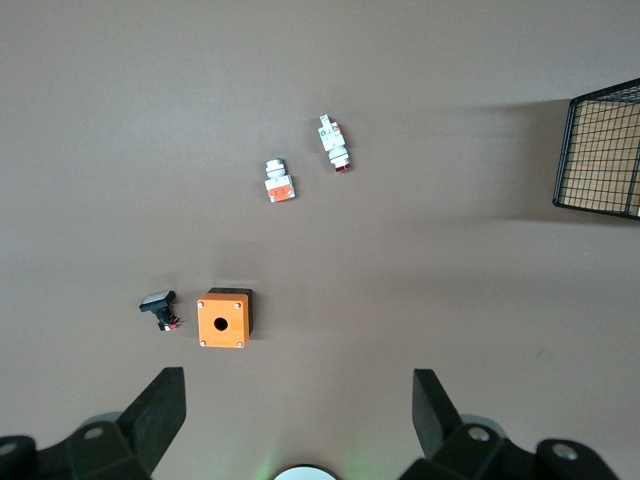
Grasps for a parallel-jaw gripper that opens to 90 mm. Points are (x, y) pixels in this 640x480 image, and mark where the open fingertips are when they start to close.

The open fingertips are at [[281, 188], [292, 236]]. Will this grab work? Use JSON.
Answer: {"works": false, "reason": "finger_hits_object"}

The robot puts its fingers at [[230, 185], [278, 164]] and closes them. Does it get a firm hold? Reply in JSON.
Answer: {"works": false, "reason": "finger_hits_object"}

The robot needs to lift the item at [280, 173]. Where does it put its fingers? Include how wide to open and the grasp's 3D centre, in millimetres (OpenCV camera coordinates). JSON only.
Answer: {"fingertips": [[262, 185], [297, 174]], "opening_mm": 57, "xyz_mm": [-67, -100, 603]}

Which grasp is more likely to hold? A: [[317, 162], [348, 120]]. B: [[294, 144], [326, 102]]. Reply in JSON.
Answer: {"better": "A", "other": "slips"}

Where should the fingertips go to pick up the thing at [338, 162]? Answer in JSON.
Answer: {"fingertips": [[319, 150], [349, 136]]}

